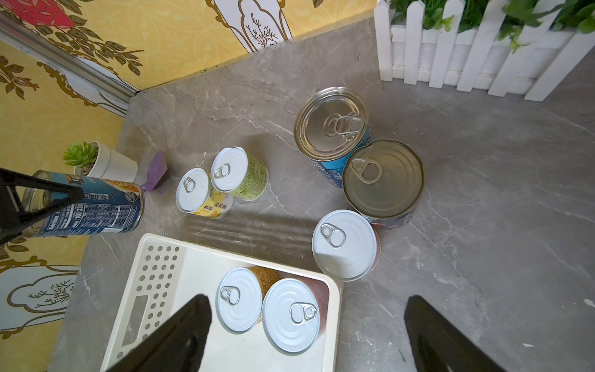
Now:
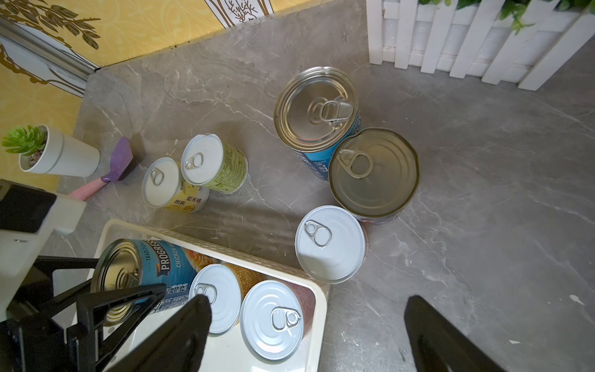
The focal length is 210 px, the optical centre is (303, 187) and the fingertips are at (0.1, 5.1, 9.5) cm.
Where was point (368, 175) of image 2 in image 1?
[377, 180]
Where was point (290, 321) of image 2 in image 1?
[307, 314]
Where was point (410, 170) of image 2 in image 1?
[416, 176]
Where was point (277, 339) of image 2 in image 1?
[296, 333]
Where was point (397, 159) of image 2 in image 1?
[404, 166]
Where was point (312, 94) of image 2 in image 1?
[327, 110]
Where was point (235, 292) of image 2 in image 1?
[256, 291]
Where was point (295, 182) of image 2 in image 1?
[312, 190]
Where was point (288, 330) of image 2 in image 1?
[306, 323]
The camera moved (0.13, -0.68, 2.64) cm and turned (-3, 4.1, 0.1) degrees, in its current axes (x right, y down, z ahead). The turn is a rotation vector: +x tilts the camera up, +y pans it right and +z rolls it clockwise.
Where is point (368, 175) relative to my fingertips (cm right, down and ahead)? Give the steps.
In image 1: (377, 180)
Lens distortion: small
With the camera's turn undone = (377, 180) rotated by (3, -4.1, -0.1) degrees = (361, 169)
Parallax in x = 361 - 368 = -7 px, too small to triangulate
Estimated depth ~ 18.2 cm
Right of the camera = (x - centre x) * depth / focal length = (368 - 303) * 18.2 / 210 = 5.6 cm
Down from the camera = (y - centre y) * depth / focal length = (175 - 187) * 18.2 / 210 = -1.0 cm
From the fingertips = (right, down, depth) - fingertips = (5.6, -1.0, 18.2) - (0.1, 5.1, 9.5) = (5.5, -6.1, 8.7) cm
Between the fingers? no
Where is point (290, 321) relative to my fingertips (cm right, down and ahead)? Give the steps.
In image 1: (307, 314)
Lens distortion: small
With the camera's turn undone = (307, 314) rotated by (3, -4.1, -0.1) degrees = (292, 300)
Parallax in y = 300 - 321 = -21 px
Pixels from centre = 300 - 187 = 113 px
Depth = (focal length * move down - pixels from centre * move ahead) / parallax = (210 * (-0.68) - 113 * 2.64) / (-21) = (-142.8 - 298.32) / (-21) = -441.12 / (-21) = 21.0 cm
Right of the camera ~ -1.4 cm
Down from the camera ~ 12.5 cm
From the fingertips = (right, down, depth) - fingertips = (-1.4, 12.5, 21.0) - (0.1, 5.1, 9.5) = (-1.5, 7.4, 11.5) cm
Between the fingers? no
